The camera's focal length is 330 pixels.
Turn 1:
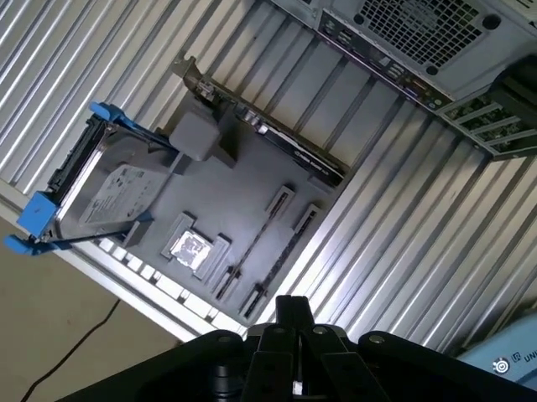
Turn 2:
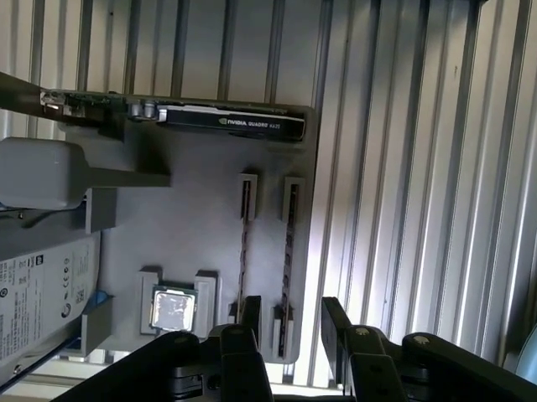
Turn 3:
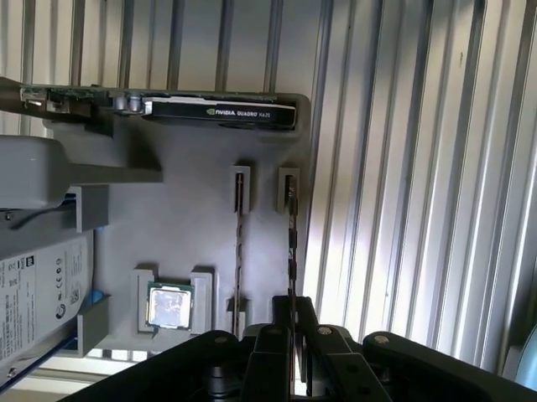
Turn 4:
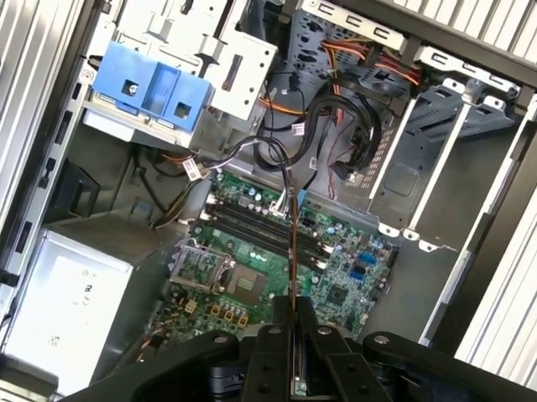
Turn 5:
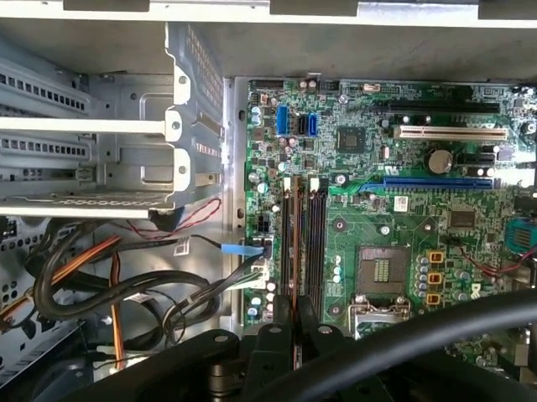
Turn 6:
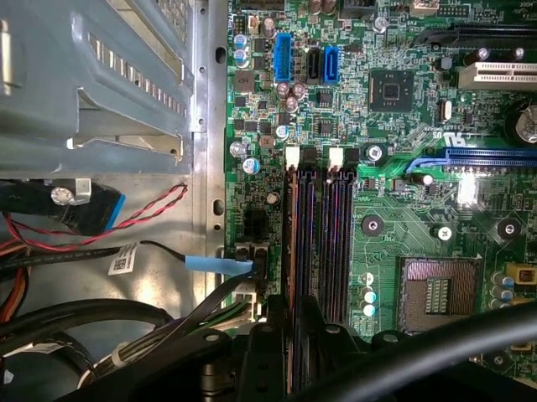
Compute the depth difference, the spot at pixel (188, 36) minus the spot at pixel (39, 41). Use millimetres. About 112 mm further away.
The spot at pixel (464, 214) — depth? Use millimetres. It's roughly 179 mm from the lens.
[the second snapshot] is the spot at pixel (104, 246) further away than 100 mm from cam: yes
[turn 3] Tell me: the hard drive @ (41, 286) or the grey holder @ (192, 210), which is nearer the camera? The hard drive is closest.
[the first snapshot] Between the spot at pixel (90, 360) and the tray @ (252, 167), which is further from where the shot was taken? The spot at pixel (90, 360) is more distant.
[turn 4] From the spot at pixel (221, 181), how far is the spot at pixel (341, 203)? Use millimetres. 145 mm or so.
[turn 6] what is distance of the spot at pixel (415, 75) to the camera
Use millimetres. It's roughly 173 mm from the lens.
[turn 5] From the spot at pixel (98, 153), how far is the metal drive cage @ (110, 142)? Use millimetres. Around 14 mm, point to point.
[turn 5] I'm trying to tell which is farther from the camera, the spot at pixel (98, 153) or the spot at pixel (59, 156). the spot at pixel (98, 153)
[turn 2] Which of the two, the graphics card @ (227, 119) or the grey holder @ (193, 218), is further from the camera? Looks like the grey holder.
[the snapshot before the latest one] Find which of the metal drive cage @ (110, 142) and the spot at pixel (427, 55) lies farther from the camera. The metal drive cage @ (110, 142), it's more distant.
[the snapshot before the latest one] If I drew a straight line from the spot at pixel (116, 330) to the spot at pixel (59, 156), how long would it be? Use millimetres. I'd say 133 mm.
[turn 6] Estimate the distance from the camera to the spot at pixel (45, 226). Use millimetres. The spot at pixel (45, 226) sits about 186 mm away.
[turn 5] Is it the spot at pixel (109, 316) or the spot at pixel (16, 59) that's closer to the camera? The spot at pixel (16, 59).
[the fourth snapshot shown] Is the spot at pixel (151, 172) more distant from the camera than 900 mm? no
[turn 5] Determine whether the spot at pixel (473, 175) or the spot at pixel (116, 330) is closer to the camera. I'd say the spot at pixel (116, 330).
